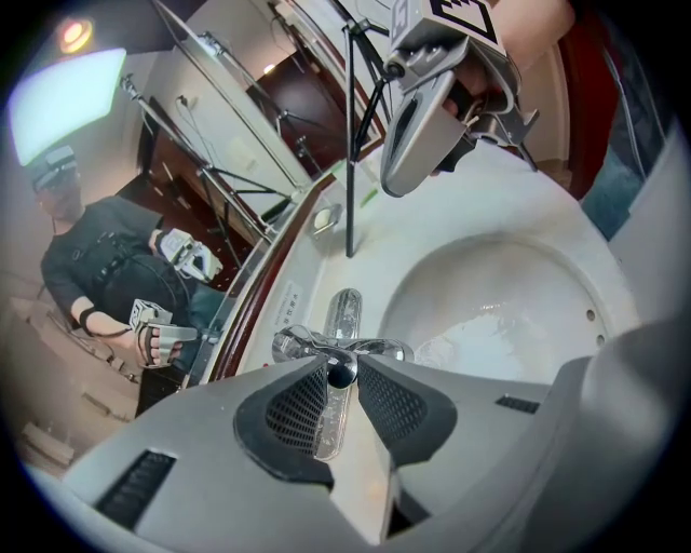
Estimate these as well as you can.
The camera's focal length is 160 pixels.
Quick one: the surface at (340, 126) or the surface at (279, 158), which is farther out from the camera? Format: JSON
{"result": "surface at (279, 158)"}

Is the surface at (437, 293) less than 0.3 m from the camera? Format: JSON
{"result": true}

does the surface at (192, 265) sit closer to the lens than the surface at (375, 197) does
Format: JSON
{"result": true}

Tell me which of the surface at (328, 291) and the surface at (337, 254) sits nearer to the lens. Format: JSON
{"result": "surface at (328, 291)"}

